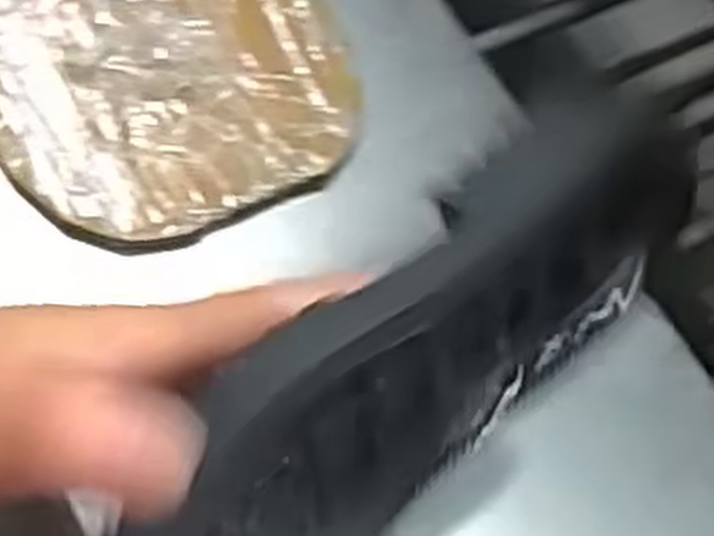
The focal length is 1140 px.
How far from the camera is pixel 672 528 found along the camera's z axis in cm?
45.0

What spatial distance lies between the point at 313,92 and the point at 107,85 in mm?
84

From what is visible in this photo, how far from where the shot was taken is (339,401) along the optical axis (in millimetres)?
259

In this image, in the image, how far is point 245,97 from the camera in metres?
0.466

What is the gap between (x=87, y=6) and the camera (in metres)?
0.465

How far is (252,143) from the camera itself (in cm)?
45.8

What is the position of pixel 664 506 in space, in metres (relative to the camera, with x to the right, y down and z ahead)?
(0.118, 0.092, 0.450)

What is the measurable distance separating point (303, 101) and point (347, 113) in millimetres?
19

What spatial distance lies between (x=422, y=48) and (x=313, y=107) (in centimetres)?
7.9

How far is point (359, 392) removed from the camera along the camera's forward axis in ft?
0.859

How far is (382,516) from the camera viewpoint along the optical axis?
29.1 cm

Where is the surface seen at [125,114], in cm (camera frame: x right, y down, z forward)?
(-9.2, -6.1, 44.9)

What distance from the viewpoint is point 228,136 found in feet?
1.498

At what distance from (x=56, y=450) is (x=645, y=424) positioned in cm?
28.0

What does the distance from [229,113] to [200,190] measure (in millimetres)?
38

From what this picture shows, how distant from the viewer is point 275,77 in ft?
1.563

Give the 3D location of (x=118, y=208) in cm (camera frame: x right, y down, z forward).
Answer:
(-9.3, -2.3, 43.7)

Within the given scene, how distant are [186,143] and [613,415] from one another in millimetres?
199
